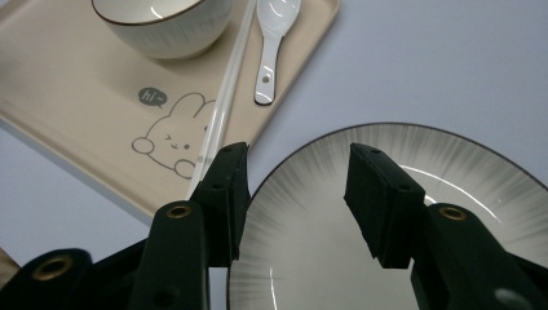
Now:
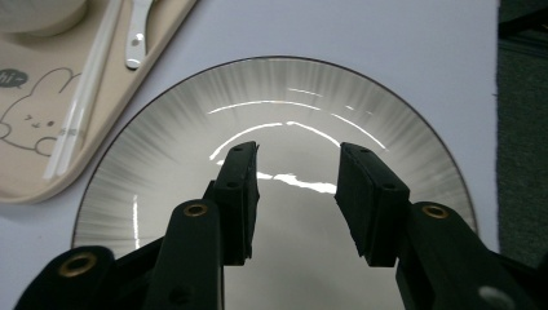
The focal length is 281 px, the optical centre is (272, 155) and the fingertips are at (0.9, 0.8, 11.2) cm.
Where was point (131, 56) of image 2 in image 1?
[261, 91]
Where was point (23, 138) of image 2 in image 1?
[165, 157]
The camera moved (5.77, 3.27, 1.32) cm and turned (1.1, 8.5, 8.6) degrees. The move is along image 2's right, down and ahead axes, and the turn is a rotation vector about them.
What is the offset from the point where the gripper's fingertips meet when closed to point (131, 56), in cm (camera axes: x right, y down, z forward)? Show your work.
In image 1: (261, 91)
Lens distortion: small
Without the rotation = (261, 91) rotated by (-1.1, -8.5, -8.6) degrees = (210, 101)
Disparity in x = 210 − 131 = 79 px
Pixels from centre = 210 − 272 = -62 px
Depth = (focal length × move right − pixels from centre × move ahead) ÷ disparity = (281 × 5.77 − (-62) × 1.32) ÷ 79 = (1621.37 − (-81.84)) ÷ 79 = 1703.21 ÷ 79 = 21.6 cm
Right of the camera ≈ -11.0 cm
Down from the camera ≈ -7.7 cm
From the fingertips = (right, down, depth) − fingertips = (-11.0, -7.7, 21.6) − (0.9, 0.8, 11.2) = (-11.9, -8.5, 10.4) cm
Is that point where the fingertips would close? no
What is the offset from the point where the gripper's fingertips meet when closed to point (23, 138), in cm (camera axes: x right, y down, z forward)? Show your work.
In image 1: (165, 157)
Lens distortion: small
Without the rotation = (165, 157) rotated by (-1.1, -8.5, -8.6) degrees = (116, 183)
Disparity in x = 116 − 23 = 93 px
Pixels from centre = 116 − 272 = -156 px
Depth = (focal length × move right − pixels from centre × move ahead) ÷ disparity = (281 × 5.77 − (-156) × 1.32) ÷ 93 = (1621.37 − (-205.92)) ÷ 93 = 1827.29 ÷ 93 = 19.6 cm
Right of the camera = (x − centre x) × depth ÷ focal length = (23 − 272) × 19.6 ÷ 281 = -17.4 cm
Down from the camera = (y − centre y) × depth ÷ focal length = (138 − 155) × 19.6 ÷ 281 = -1.2 cm
From the fingertips = (right, down, depth) − fingertips = (-17.4, -1.2, 19.6) − (0.9, 0.8, 11.2) = (-18.3, -2.0, 8.4) cm
Is that point where the fingertips would close? no
